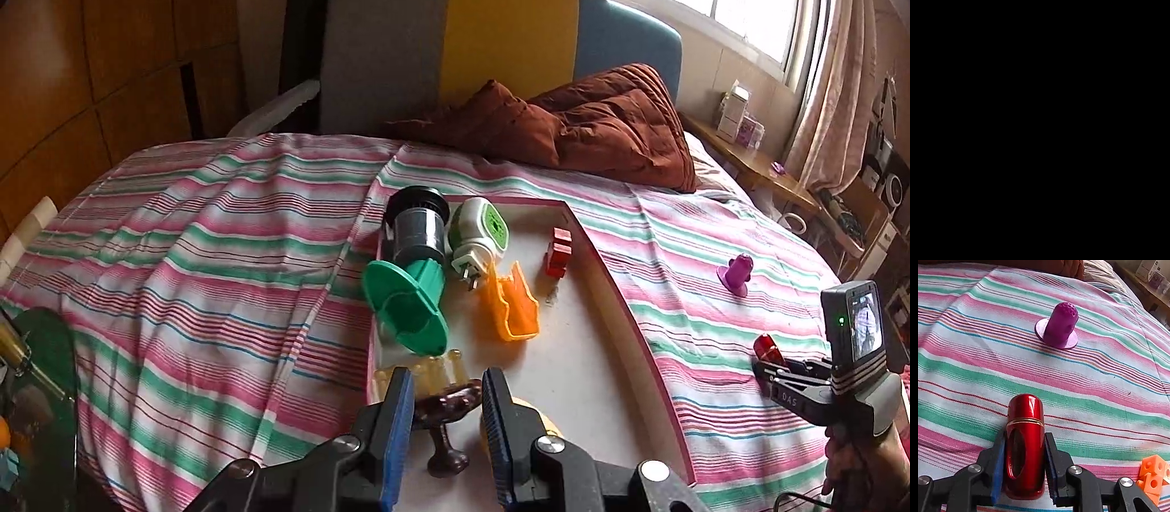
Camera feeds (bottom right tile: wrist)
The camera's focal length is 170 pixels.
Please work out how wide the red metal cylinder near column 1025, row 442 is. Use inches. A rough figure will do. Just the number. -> 1
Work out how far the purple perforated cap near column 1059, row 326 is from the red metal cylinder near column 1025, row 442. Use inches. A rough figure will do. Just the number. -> 5
